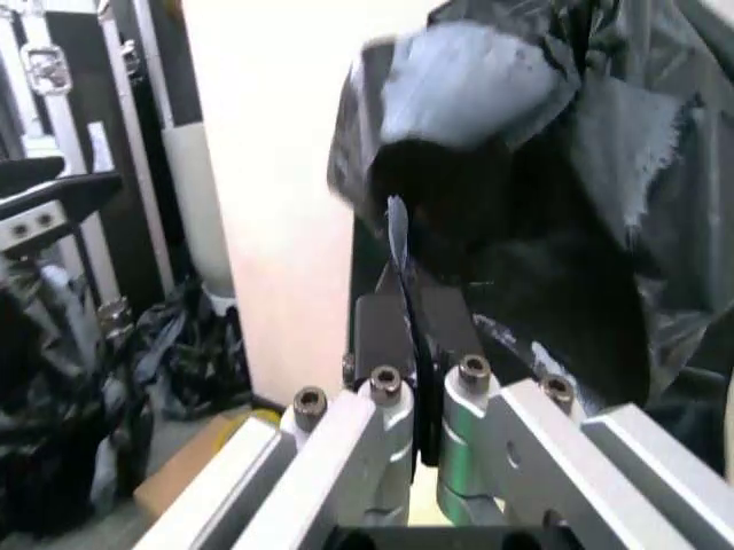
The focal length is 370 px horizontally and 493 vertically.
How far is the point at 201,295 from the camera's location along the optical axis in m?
1.158

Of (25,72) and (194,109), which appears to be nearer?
(25,72)

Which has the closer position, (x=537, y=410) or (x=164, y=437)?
(x=537, y=410)

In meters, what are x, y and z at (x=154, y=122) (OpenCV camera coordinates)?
(-0.707, -0.393, 1.259)

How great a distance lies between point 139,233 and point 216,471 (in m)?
1.140

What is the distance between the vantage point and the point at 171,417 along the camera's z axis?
0.876 m

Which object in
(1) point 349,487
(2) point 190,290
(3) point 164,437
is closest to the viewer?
(1) point 349,487

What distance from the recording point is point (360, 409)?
0.247 feet

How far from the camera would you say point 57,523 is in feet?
2.089

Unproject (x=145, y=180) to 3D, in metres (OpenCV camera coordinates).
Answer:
(-0.602, -0.198, 1.027)

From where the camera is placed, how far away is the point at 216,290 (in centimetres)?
114.6

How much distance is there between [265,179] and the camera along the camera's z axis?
63.9 cm

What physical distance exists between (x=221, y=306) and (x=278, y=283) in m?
0.527

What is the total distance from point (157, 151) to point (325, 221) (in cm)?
78.6

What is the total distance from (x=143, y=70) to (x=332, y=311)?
1.066m

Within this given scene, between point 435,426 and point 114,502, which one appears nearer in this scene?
point 435,426

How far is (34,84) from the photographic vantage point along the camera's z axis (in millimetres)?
824

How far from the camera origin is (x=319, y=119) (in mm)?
544

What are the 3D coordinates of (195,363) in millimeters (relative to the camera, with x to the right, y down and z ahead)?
(-418, 166, 930)

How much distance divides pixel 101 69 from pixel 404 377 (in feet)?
3.712

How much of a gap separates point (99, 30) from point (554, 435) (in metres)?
1.181

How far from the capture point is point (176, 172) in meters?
1.056

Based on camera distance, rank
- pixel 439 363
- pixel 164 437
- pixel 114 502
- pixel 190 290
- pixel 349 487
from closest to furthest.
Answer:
pixel 349 487
pixel 439 363
pixel 114 502
pixel 164 437
pixel 190 290
